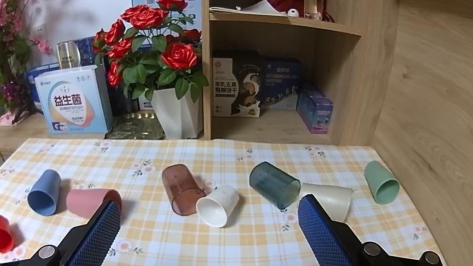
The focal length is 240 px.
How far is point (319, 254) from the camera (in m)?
0.084
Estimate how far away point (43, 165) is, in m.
0.584
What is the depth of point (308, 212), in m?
0.101
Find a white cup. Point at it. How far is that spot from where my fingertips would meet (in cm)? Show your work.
Where the fingertips would meet: pixel (209, 204), depth ≈ 12.9 cm
White cup: pixel (217, 204), depth ≈ 43.4 cm
Ahead = object depth − fingertip depth = 43.4 − 12.9 = 30.5 cm
Right of the fingertips ≈ 1.7 cm
Down from the fingertips ≈ 8.6 cm
Straight-line distance = √(ahead² + right² + down²) = √(30.5² + 1.7² + 8.6²) = 31.7 cm
